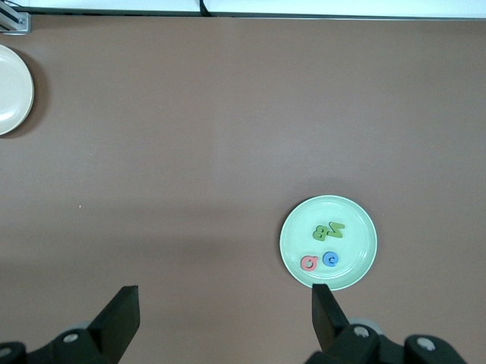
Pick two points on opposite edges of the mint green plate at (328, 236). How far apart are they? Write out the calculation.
Physical span ≈ 19.8 cm
Edges: (281, 235), (376, 248)
Span in pixels = √((376 − 281)² + (248 − 235)²) = 96 px
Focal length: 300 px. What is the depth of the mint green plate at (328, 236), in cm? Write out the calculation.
Depth = focal length × physical span / span in pixels = 300 × 19.8 / 96 = 61.9 cm
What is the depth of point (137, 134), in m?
0.632
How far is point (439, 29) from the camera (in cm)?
60.6
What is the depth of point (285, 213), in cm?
62.7
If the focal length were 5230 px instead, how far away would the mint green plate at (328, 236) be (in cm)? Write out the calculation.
Depth = focal length × physical span / span in pixels = 5230 × 19.8 / 96 = 1078.7 cm
